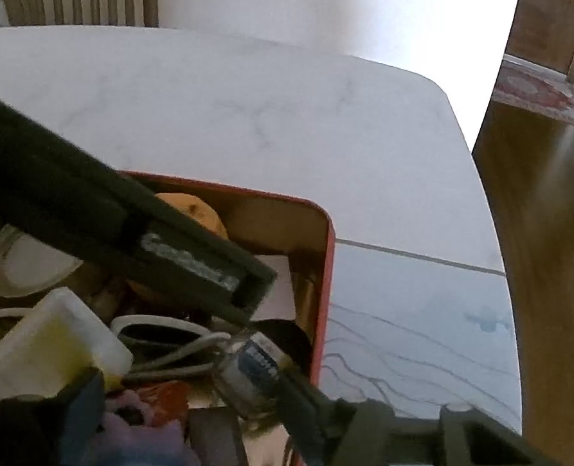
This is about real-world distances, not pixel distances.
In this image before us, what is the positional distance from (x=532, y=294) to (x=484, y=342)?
1228 millimetres

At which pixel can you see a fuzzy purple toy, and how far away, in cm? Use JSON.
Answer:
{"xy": [139, 446], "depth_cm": 14.4}

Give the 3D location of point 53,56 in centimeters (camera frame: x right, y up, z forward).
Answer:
(-24.5, 19.9, 45.3)

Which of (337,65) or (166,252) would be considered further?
(337,65)

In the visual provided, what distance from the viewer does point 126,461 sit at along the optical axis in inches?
5.49

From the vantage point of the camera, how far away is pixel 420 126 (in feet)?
1.34

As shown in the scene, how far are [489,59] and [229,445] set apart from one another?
1191 millimetres

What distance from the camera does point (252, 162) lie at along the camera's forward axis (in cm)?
34.5

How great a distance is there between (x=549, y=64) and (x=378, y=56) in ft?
6.64

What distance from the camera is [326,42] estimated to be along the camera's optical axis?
1.13 m

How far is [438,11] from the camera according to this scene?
102.9 centimetres

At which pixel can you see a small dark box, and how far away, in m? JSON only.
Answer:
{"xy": [220, 443], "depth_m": 0.173}

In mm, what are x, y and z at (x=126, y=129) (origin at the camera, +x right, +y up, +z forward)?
(-126, 85, 363)

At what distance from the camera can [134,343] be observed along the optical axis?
0.627ft

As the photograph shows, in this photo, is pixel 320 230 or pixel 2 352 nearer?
pixel 2 352

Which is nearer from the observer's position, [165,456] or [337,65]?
[165,456]

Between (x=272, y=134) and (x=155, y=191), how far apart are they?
0.525 ft

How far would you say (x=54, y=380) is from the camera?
14.4cm

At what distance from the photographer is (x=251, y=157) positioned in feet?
1.15
